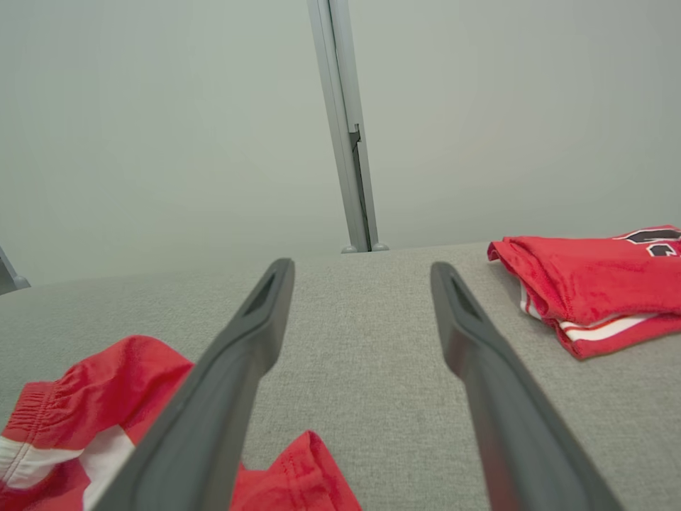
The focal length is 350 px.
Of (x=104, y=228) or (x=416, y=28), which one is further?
(x=104, y=228)

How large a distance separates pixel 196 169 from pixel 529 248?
695 mm

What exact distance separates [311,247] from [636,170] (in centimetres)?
67.9

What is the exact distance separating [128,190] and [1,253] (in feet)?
1.647

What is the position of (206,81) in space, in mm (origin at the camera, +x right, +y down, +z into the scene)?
(-262, -340, 687)

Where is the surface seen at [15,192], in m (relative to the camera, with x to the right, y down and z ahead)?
(-0.818, -0.158, 0.899)

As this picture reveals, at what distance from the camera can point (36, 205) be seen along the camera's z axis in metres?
0.905

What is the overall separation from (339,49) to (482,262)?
0.471 m

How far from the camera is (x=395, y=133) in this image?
66.5cm

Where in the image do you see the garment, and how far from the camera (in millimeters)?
(76,418), 215 millimeters

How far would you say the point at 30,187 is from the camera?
0.882m

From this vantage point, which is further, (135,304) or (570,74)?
(570,74)

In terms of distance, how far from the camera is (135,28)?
0.667 meters

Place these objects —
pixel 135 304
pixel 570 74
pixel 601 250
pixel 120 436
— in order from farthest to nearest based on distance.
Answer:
pixel 570 74
pixel 135 304
pixel 601 250
pixel 120 436

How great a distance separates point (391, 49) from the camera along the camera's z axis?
0.600 metres

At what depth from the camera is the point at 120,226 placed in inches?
34.88

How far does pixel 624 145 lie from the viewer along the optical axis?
23.37 inches

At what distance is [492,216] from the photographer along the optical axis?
0.704 metres
